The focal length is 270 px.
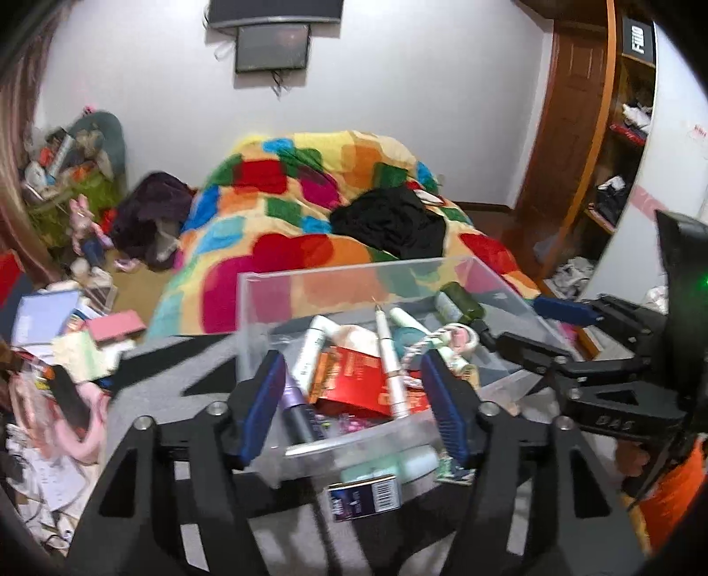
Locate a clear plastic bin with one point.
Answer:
(336, 275)

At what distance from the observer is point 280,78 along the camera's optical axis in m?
1.162

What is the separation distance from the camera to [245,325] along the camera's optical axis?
176mm

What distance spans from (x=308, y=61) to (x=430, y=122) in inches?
35.78

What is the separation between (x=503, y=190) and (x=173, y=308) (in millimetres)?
2603

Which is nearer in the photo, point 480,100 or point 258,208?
point 258,208

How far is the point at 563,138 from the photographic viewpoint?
1386 millimetres

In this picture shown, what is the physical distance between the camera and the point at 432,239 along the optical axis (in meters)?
0.680

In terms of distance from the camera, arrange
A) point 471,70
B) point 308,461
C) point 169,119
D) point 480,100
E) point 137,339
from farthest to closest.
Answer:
point 480,100, point 471,70, point 169,119, point 137,339, point 308,461

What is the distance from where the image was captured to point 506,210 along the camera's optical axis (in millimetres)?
2269

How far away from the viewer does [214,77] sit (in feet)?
3.379

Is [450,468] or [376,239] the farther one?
[376,239]

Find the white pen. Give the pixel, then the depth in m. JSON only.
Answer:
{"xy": [390, 354], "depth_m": 0.226}

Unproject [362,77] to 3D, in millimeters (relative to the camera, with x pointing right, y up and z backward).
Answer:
(49, 1245, -1274)

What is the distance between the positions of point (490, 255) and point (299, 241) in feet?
1.607

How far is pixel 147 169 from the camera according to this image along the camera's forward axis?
121.3 centimetres

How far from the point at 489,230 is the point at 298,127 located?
5.203 feet

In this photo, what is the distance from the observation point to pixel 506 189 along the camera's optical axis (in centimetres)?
214.3

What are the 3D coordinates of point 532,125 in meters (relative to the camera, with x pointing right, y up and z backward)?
(1.529, 1.374, -1.651)

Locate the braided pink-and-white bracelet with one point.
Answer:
(418,347)
